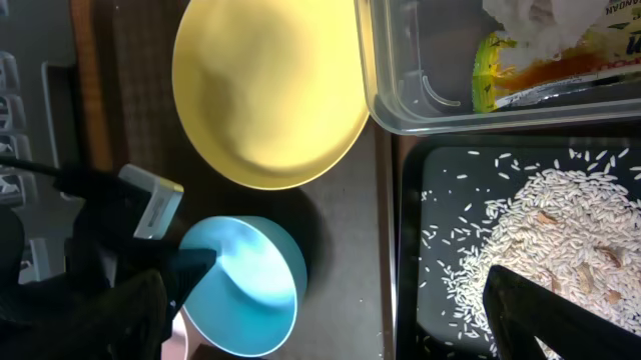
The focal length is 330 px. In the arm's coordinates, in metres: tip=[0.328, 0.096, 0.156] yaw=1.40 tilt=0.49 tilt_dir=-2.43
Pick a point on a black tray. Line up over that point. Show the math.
Black tray: pixel (424, 330)
Spot straight below the gripper: (400, 201)
Error right in the image ≈ 0.021 m
Error up in the image ≈ -0.104 m
Image right, in the arm's axes = (cos(yaw), sin(yaw)) = (cos(1.40), sin(1.40)) = (0.170, 0.985)
Image up, in the arm's axes = (-sin(yaw), cos(yaw)) = (-0.985, 0.170)
Move = error right * image right + error up * image up = 0.021 * (0.170, 0.985) + (-0.104) * (-0.985, 0.170) = (0.106, 0.003) m
Target = tip + move = (0.328, 0.096) + (0.106, 0.003) = (0.434, 0.099) m
Length of the move = sqrt(0.106^2 + 0.003^2) = 0.106 m
Already lined up (within 0.02 m)? 0.106 >= 0.02, so no
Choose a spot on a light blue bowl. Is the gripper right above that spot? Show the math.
Light blue bowl: pixel (245, 298)
Spot straight below the gripper: (400, 201)
Error right in the image ≈ -0.142 m
Error up in the image ≈ -0.108 m
Image right, in the arm's axes = (cos(yaw), sin(yaw)) = (cos(1.40), sin(1.40)) = (0.170, 0.985)
Image up, in the arm's axes = (-sin(yaw), cos(yaw)) = (-0.985, 0.170)
Move = error right * image right + error up * image up = -0.142 * (0.170, 0.985) + (-0.108) * (-0.985, 0.170) = (0.082, -0.158) m
Target = tip + move = (0.328, 0.096) + (0.082, -0.158) = (0.410, -0.062) m
Length of the move = sqrt(0.082^2 + (-0.158)^2) = 0.178 m
Lined up (within 0.02 m)? 0.178 >= 0.02, so no
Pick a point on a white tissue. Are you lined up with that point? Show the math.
White tissue: pixel (546, 24)
Spot straight below the gripper: (400, 201)
Error right in the image ≈ 0.074 m
Error up in the image ≈ 0.104 m
Image right, in the arm's axes = (cos(yaw), sin(yaw)) = (cos(1.40), sin(1.40)) = (0.170, 0.985)
Image up, in the arm's axes = (-sin(yaw), cos(yaw)) = (-0.985, 0.170)
Move = error right * image right + error up * image up = 0.074 * (0.170, 0.985) + 0.104 * (-0.985, 0.170) = (-0.090, 0.091) m
Target = tip + move = (0.328, 0.096) + (-0.090, 0.091) = (0.238, 0.187) m
Length of the move = sqrt((-0.090)^2 + 0.091^2) = 0.128 m
Lined up (within 0.02 m)? 0.128 >= 0.02, so no
